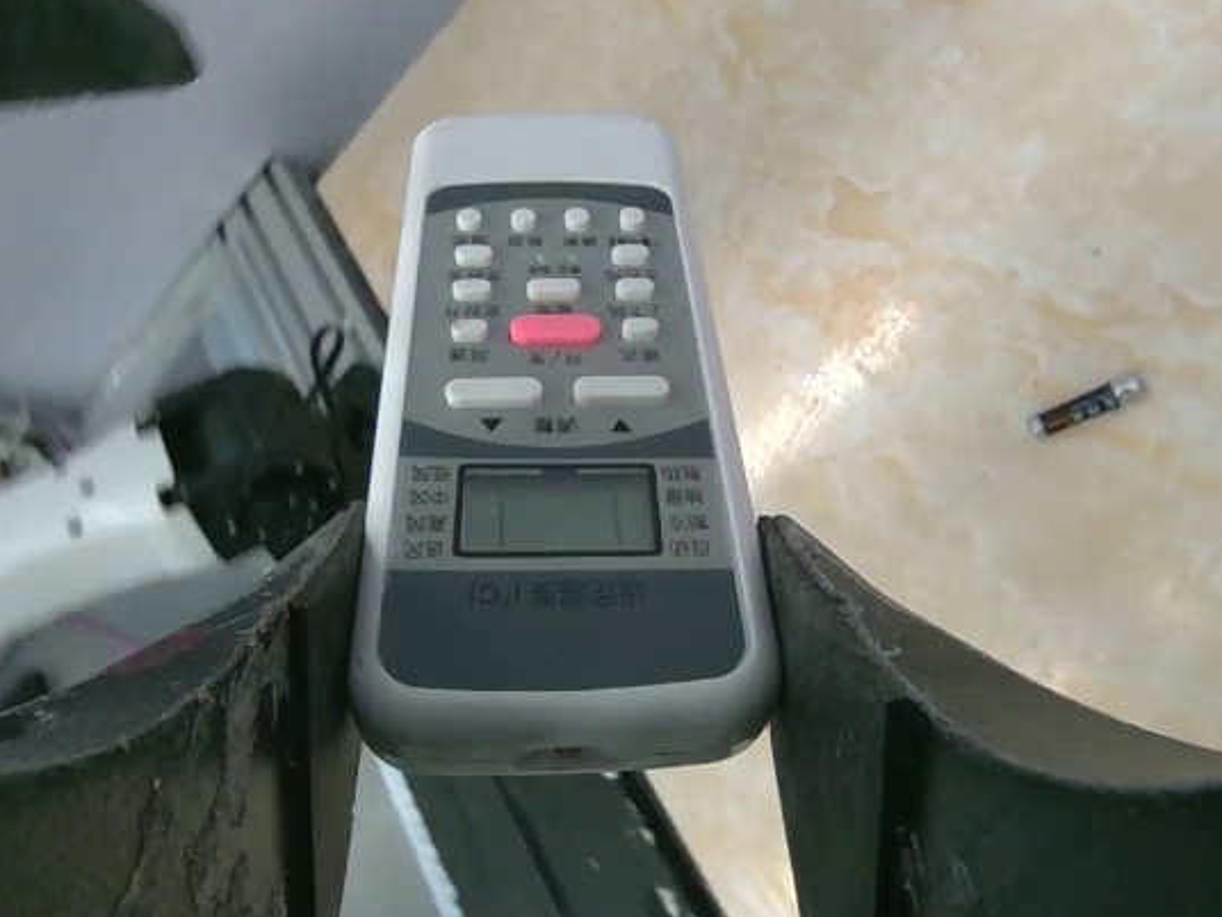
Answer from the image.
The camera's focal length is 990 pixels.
Any idea how wide the remote at (x=561, y=648) is in cm? Format: JSON
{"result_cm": 5.1}
Which is nearer to us in this shot, the battery at (x=1106, y=398) or the remote at (x=561, y=648)? Format: JSON
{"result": "remote"}
